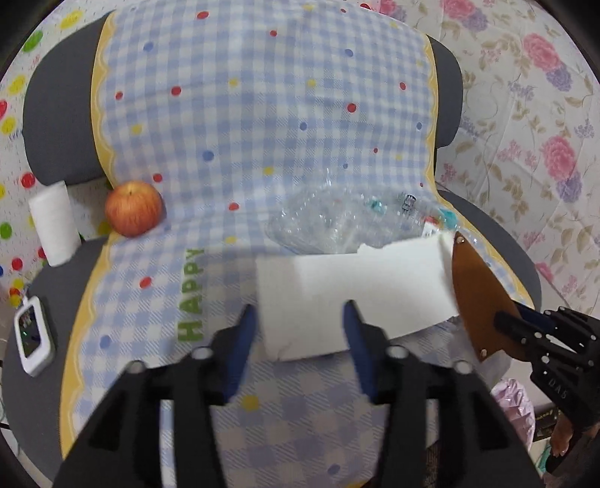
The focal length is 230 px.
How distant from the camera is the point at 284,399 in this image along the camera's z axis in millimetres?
133

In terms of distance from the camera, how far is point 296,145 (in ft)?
0.992

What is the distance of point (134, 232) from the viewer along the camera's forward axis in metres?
0.244

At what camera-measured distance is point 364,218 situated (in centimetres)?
30.2

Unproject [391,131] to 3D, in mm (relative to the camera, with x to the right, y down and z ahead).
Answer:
(162, -213, 341)

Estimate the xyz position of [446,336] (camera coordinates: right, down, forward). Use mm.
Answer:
(139, 78, 176)

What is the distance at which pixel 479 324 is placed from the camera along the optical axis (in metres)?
0.154

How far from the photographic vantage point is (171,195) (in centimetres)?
28.8

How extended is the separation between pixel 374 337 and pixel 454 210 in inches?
15.86

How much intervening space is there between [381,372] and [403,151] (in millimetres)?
416

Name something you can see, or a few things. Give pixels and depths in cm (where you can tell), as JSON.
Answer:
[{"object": "crumpled clear plastic bag", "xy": [319, 225]}, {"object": "torn white paper sheet", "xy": [356, 293]}, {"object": "red apple", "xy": [133, 214], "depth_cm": 23.1}, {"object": "white roll", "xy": [54, 225]}]

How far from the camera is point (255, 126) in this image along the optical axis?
0.263 meters

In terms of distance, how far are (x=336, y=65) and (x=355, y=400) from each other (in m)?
0.398

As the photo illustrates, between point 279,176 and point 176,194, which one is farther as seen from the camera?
point 279,176

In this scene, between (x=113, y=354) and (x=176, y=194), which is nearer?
(x=113, y=354)

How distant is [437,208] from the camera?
0.361 meters

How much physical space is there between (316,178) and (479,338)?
30.9 cm

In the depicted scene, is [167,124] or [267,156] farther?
[267,156]
